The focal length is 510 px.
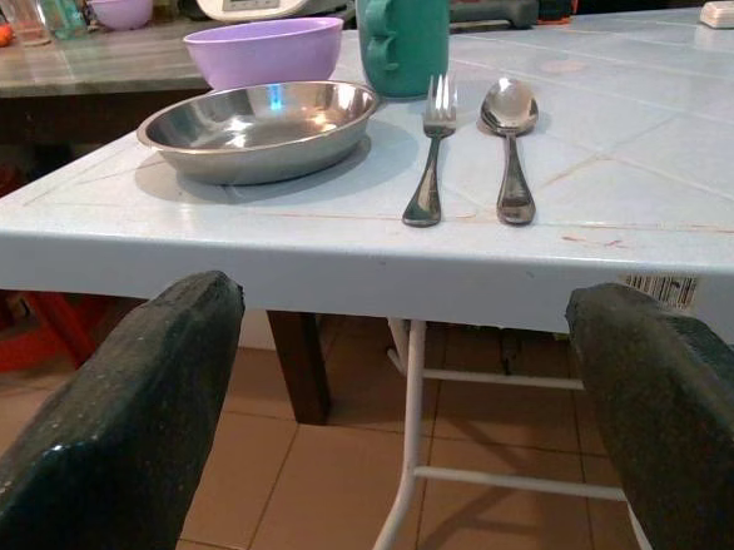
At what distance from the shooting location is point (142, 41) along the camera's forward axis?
3.153 feet

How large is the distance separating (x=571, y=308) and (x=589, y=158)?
24.1cm

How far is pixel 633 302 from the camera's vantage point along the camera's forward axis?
84 mm

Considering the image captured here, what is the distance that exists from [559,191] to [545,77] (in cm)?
27.2

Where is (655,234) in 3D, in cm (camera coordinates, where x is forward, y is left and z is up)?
(22.8, -13.2, 1.8)

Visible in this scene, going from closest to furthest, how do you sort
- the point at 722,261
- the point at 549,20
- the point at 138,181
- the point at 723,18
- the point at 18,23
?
the point at 722,261, the point at 138,181, the point at 723,18, the point at 549,20, the point at 18,23

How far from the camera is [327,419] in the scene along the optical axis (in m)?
1.067

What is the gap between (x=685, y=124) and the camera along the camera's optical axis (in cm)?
34.3

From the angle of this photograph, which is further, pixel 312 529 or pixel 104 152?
pixel 312 529

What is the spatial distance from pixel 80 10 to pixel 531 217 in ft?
4.103

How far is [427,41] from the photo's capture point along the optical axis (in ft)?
1.358

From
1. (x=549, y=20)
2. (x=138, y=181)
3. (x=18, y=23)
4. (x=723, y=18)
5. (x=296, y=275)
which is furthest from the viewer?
(x=18, y=23)

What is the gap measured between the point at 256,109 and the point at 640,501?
0.390m

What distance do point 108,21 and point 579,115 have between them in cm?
114.0

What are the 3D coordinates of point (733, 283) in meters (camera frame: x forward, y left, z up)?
(0.207, -0.153, -0.004)

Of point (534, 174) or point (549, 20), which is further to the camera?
point (549, 20)

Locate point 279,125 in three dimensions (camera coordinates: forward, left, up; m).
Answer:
(0.402, 0.069, 0.118)

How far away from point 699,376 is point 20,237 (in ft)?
1.149

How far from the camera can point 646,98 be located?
1.314ft

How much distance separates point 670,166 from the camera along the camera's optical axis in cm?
28.9

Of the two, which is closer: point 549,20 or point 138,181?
point 138,181

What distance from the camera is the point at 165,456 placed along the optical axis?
0.067 meters

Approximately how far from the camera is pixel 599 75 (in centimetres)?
47.6
